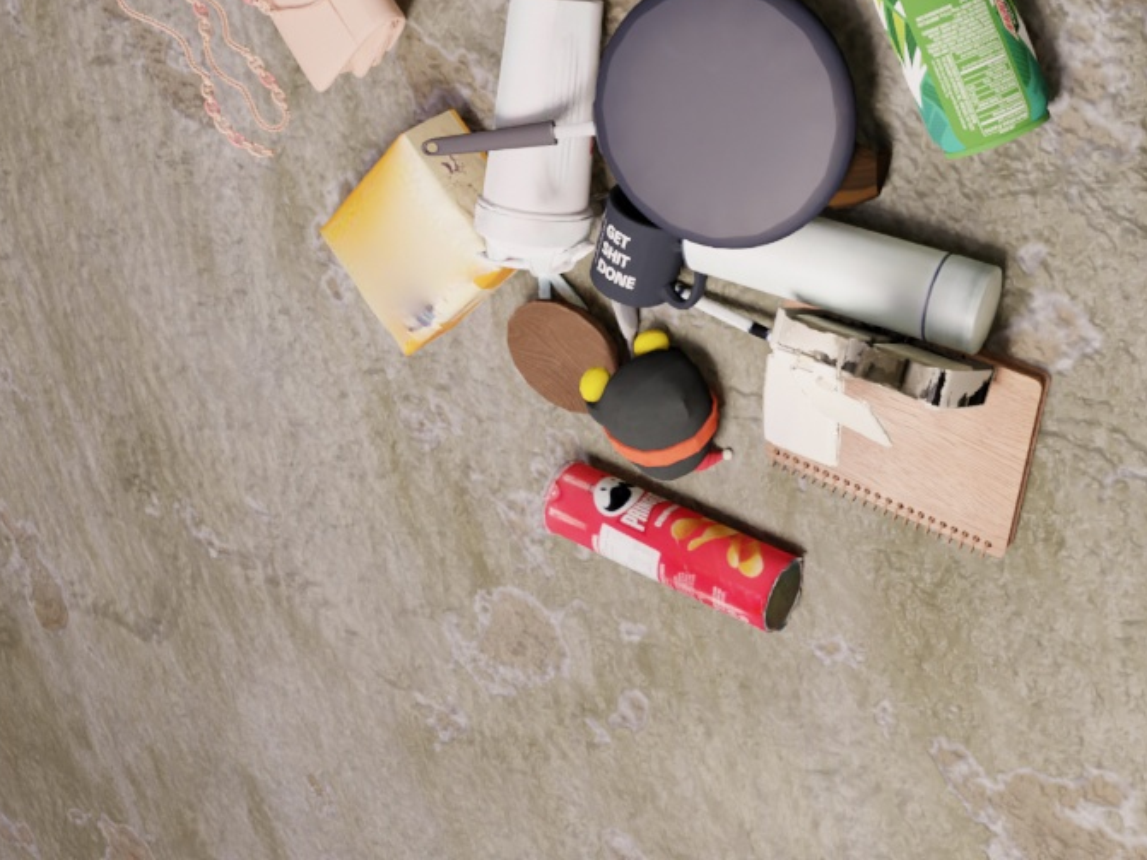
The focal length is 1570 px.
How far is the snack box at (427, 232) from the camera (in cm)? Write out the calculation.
Edge pixels: (384, 152), (485, 301)
True size across the view ≈ 15.8 cm
Size in pixels = √((485 − 384)² + (301 − 152)²) = 180 px
Depth = focal length × true size / size in pixels = 1570 × 15.8 / 180 = 137.8 cm
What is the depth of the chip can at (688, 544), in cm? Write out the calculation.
Edge pixels: (548, 486), (796, 601)
True size across the view ≈ 23.7 cm
Size in pixels = √((796 − 548)² + (601 − 486)²) = 273 px
Depth = focal length × true size / size in pixels = 1570 × 23.7 / 273 = 136.3 cm
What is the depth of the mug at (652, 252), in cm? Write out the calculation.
Edge pixels: (604, 206), (704, 292)
True size across the view ≈ 10.5 cm
Size in pixels = √((704 − 604)² + (292 − 206)²) = 132 px
Depth = focal length × true size / size in pixels = 1570 × 10.5 / 132 = 124.9 cm
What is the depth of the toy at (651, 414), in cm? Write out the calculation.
Edge pixels: (632, 339), (720, 462)
True size across the view ≈ 12.5 cm
Size in pixels = √((720 − 632)² + (462 − 339)²) = 151 px
Depth = focal length × true size / size in pixels = 1570 × 12.5 / 151 = 130.0 cm
